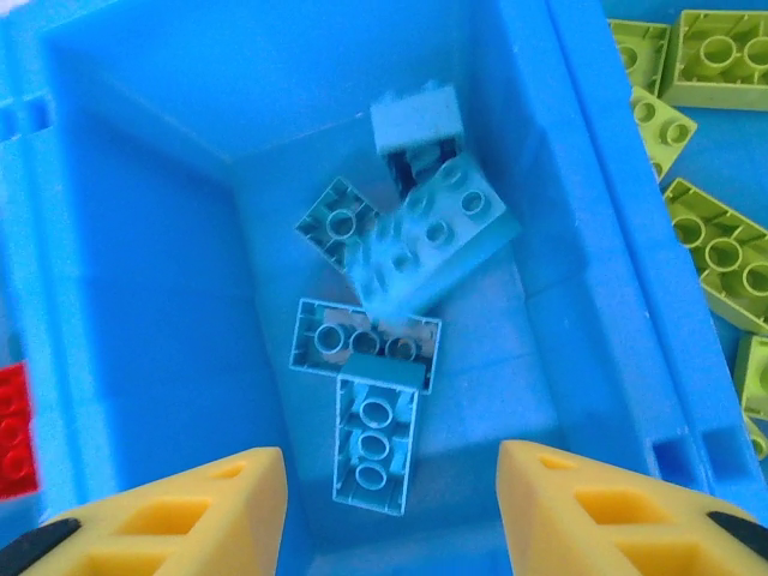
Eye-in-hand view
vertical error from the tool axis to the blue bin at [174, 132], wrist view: Up 5 cm.
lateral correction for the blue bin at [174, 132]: Left 9 cm.
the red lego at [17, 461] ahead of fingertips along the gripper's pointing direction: 10 cm.
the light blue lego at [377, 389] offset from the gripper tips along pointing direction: 8 cm.
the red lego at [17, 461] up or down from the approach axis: Down.
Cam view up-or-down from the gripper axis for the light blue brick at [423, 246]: Up.
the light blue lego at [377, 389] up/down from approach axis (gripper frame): Down 4 cm.
